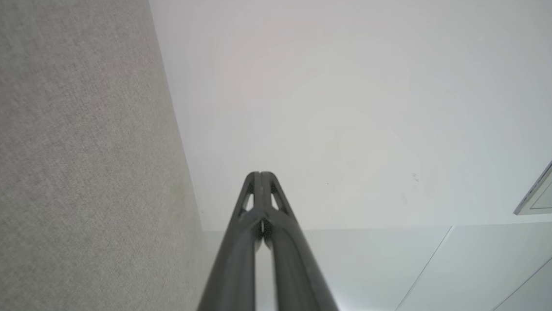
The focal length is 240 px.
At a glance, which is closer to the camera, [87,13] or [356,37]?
[87,13]

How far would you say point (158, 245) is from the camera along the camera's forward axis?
315 mm

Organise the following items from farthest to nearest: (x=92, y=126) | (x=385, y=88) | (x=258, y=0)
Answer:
1. (x=385, y=88)
2. (x=258, y=0)
3. (x=92, y=126)

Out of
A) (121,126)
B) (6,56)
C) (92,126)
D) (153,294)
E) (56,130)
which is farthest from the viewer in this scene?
(153,294)

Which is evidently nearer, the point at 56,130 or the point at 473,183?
the point at 56,130

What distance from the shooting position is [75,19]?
17.3 centimetres

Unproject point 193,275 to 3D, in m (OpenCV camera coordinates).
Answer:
(-0.159, 0.232, 0.471)

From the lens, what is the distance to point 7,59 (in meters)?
0.12

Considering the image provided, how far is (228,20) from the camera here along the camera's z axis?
483mm

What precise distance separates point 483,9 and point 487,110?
24.1cm

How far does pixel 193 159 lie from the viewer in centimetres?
69.0

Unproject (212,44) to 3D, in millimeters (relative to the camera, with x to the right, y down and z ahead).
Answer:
(-139, -245, 510)

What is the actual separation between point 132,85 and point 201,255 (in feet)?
1.35

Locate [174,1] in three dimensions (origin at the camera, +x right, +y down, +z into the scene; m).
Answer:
(-0.203, -0.312, 0.454)

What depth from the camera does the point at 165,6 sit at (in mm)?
458

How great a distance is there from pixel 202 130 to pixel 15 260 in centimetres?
52.3

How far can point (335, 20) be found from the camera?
0.48m

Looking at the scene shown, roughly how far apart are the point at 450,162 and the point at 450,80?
245 mm

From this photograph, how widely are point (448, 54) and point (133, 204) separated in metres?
0.64

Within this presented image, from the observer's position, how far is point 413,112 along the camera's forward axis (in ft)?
1.94

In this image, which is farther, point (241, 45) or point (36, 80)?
point (241, 45)

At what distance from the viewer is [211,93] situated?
1.890 feet

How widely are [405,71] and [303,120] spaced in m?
0.25
